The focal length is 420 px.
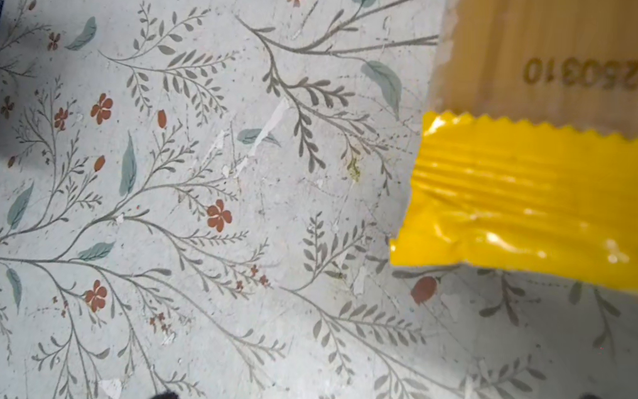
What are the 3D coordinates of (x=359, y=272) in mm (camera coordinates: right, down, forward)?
(17, 27, 167)

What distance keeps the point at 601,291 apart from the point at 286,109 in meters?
0.140

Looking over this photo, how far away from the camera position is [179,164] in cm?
22.2

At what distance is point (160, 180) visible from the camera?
228 mm

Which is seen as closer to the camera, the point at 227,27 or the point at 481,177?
the point at 481,177

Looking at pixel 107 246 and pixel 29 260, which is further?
pixel 29 260

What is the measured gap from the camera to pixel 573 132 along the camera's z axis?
0.057 m

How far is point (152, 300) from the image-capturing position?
0.222 metres

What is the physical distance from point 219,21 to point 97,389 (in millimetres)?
184

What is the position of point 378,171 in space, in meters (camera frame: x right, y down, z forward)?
(0.025, -0.011, 0.166)

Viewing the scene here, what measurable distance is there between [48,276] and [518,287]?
0.252 meters

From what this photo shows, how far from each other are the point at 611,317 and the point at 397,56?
0.116 meters

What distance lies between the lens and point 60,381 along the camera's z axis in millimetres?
251

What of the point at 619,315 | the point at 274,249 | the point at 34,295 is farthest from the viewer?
the point at 34,295

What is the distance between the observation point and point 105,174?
249mm

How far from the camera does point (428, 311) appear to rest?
0.152 metres

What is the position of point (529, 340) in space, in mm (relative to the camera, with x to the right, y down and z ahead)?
(71, 44, 134)

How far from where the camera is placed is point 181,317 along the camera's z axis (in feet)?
0.696

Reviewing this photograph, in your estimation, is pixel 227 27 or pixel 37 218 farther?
pixel 37 218

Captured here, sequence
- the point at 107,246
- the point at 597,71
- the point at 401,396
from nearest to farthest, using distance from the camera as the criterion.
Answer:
1. the point at 597,71
2. the point at 401,396
3. the point at 107,246

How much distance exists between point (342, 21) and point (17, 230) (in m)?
0.233

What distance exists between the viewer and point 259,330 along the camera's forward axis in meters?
0.189

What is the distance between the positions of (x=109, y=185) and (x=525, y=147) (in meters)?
0.234
